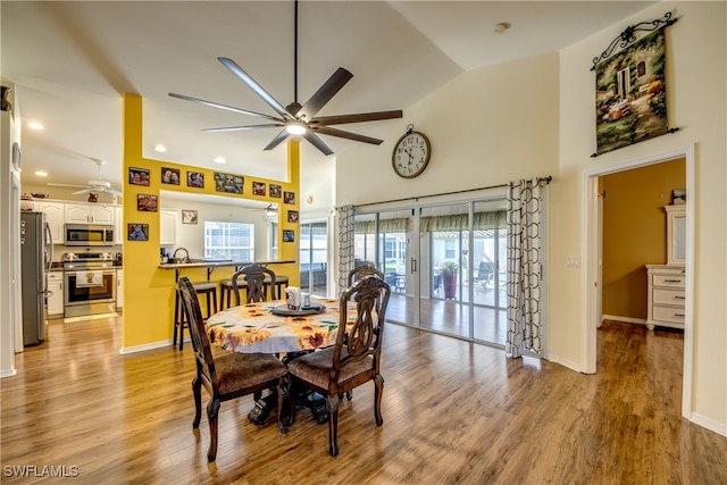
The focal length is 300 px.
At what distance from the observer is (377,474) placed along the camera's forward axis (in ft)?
5.65

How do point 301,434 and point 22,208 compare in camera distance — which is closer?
point 301,434

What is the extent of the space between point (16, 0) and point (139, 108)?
4.52 ft

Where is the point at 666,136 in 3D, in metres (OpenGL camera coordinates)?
(2.48, 0.87, -2.42)

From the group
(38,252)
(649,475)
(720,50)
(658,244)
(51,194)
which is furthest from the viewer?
(51,194)

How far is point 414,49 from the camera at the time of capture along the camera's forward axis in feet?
11.1

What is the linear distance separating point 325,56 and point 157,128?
281cm

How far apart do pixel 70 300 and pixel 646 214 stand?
9889mm

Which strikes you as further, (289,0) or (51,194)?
(51,194)

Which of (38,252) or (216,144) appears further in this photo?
(216,144)

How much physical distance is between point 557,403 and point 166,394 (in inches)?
133

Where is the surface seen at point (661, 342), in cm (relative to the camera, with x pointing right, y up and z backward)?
(402, -135, -398)

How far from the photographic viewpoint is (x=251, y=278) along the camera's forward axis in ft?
10.2

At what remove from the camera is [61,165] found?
527 centimetres

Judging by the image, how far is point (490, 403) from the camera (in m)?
2.49

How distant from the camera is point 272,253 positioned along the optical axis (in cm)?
930

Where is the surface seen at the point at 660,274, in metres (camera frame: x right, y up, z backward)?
(4.52, -0.48, -4.50)

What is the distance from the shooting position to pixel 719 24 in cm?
213

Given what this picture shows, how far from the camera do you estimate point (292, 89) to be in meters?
3.73

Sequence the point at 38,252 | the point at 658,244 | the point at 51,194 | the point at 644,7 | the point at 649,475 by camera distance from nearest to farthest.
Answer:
1. the point at 649,475
2. the point at 644,7
3. the point at 38,252
4. the point at 658,244
5. the point at 51,194

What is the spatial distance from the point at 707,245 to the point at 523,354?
6.37 feet

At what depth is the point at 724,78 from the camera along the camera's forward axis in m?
2.11

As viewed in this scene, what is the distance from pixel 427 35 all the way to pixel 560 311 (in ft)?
11.1
